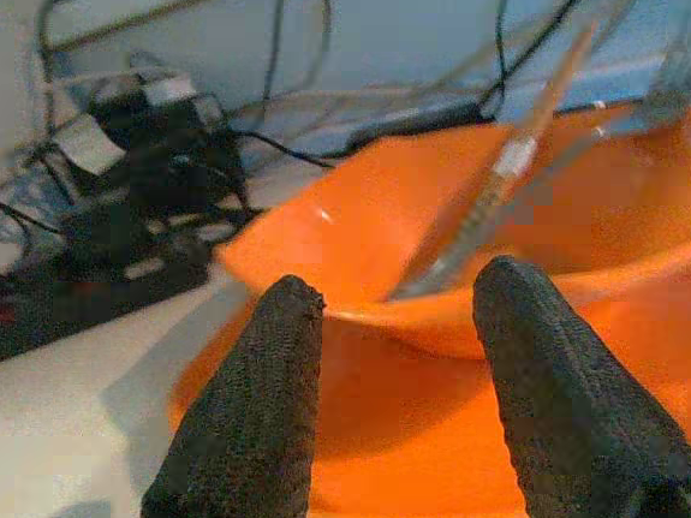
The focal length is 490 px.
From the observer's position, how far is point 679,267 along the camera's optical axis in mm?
108

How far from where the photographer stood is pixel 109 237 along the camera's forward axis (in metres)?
0.317

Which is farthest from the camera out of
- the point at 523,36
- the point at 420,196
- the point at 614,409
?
the point at 523,36

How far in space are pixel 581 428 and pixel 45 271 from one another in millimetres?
354

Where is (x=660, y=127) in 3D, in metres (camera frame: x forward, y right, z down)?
(0.198, 0.132, -0.055)

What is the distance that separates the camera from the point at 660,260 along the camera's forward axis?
0.359ft

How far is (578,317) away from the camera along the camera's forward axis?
7.4 cm

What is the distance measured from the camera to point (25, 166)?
52.5 centimetres

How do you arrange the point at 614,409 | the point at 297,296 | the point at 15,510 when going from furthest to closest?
1. the point at 15,510
2. the point at 297,296
3. the point at 614,409

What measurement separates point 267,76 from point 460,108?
21.4cm

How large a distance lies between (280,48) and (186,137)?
0.136m

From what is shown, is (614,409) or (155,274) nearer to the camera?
(614,409)

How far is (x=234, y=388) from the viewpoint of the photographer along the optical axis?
0.069 m

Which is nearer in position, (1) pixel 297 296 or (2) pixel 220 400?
(2) pixel 220 400

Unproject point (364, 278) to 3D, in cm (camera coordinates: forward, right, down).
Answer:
(23.6, 0.9, 1.0)

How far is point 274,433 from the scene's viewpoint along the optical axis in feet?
0.208

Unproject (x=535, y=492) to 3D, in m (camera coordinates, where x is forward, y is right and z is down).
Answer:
(0.071, 0.028, 0.035)

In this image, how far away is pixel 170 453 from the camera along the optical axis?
0.064m

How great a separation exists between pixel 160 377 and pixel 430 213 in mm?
163

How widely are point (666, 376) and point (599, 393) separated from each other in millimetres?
112

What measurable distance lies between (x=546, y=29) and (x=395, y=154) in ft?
0.732

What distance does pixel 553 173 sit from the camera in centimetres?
23.5

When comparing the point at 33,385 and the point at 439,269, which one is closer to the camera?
the point at 439,269
